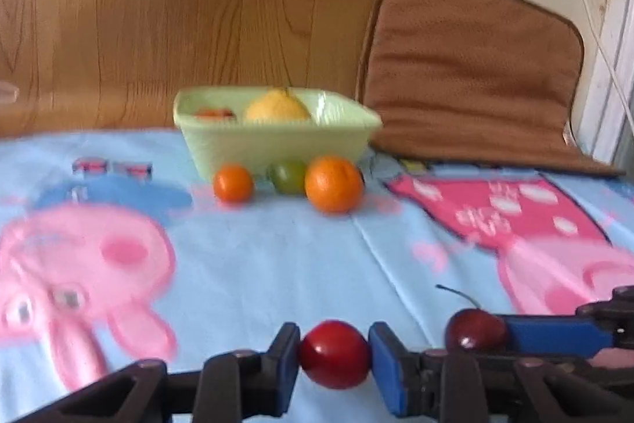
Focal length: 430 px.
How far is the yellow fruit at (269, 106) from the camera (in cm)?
38.4
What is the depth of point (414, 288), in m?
0.236
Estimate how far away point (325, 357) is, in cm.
14.2
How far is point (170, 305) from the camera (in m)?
0.199
